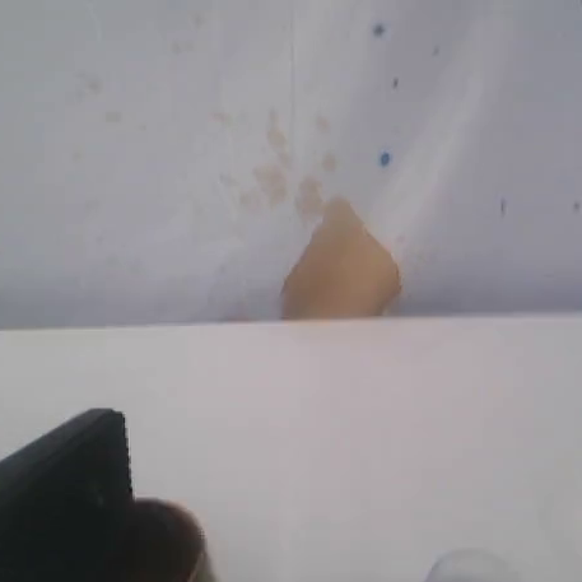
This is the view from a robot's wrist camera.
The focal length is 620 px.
The off-center distance of the brown cup @ (161, 560) from the gripper centerline is 0.089 m left.
The forward distance from the fingertips along the approach axis to the brown cup @ (161, 560) is 0.106 m.
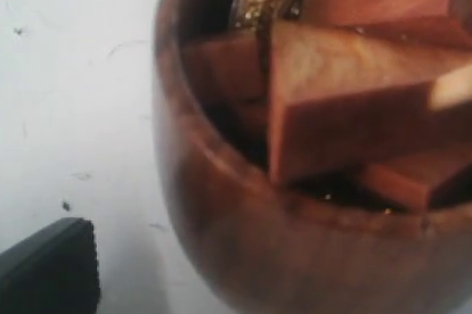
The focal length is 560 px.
The off-center distance of the brown wooden cup @ (371, 196) from the gripper centerline is 0.006 m right.
